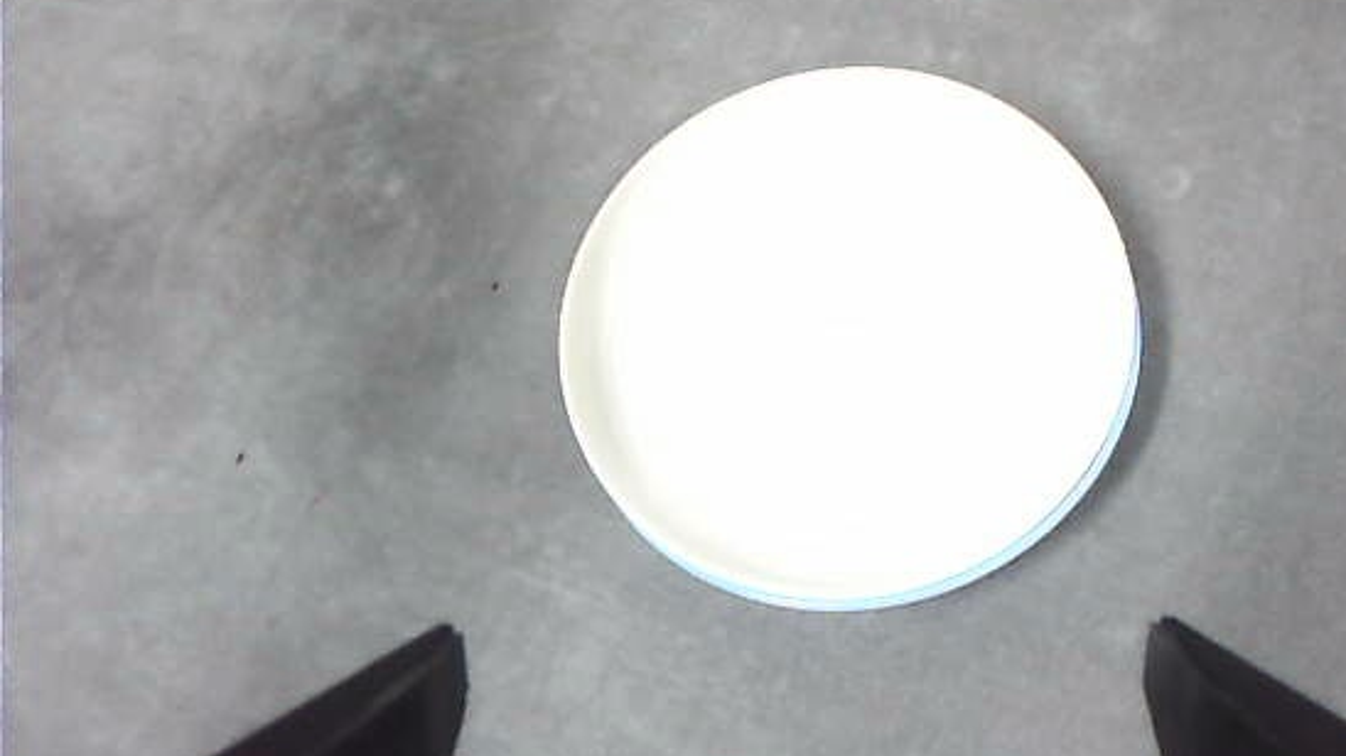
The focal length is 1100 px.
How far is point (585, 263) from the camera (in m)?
0.432
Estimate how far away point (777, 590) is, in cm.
35.9
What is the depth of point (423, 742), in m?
0.110
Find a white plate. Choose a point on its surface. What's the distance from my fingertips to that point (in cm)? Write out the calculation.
Where the fingertips would meet: at (814, 657), depth ≈ 12.3 cm
White plate: at (848, 344), depth ≈ 41.6 cm
Forward = object depth − fingertip depth = 41.6 − 12.3 = 29.3 cm
Right of the fingertips ≈ 1.5 cm
Down from the fingertips ≈ -4.7 cm
Distance = √(forward² + right² + down²) = √(29.3² + 1.5² + (-4.7)²) = 29.7 cm
